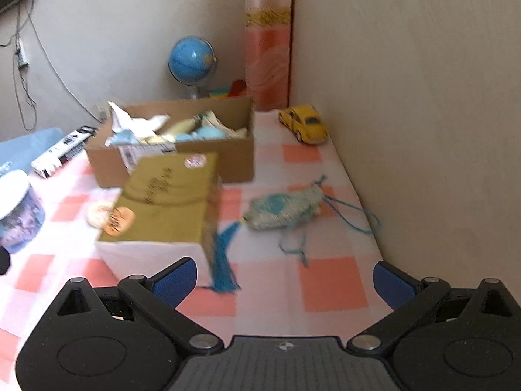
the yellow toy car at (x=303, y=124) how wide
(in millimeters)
55
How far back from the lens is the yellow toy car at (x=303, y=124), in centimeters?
42.2
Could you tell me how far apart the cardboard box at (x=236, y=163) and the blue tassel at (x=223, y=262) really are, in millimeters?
127
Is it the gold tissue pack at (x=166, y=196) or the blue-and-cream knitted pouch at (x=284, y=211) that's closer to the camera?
gold tissue pack
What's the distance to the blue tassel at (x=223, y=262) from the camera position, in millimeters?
245
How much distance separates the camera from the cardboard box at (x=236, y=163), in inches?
12.7
